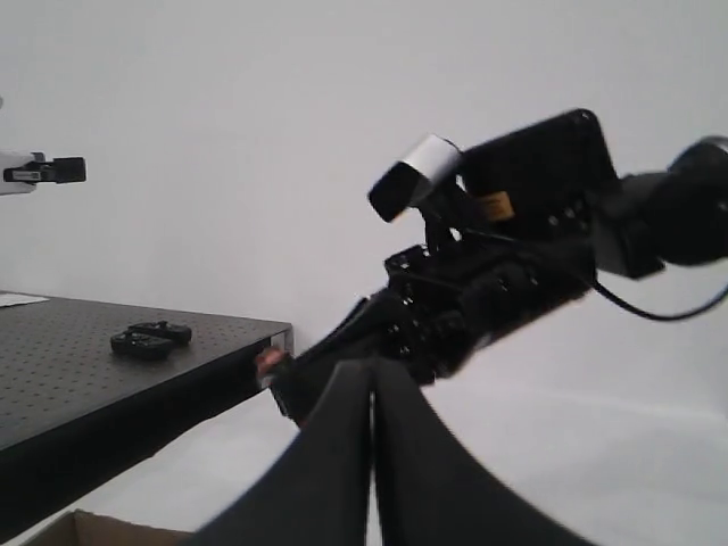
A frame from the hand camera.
Which is the more distant of the spot at pixel x=543, y=195 and the spot at pixel x=80, y=17? Looks like the spot at pixel x=80, y=17.
Tell me the distance from the viewpoint to the spot at pixel x=181, y=114. Round it. It's 1.02 m away.
What's the depth to the spot at pixel x=626, y=116? Round it. Roughly 0.73 m.
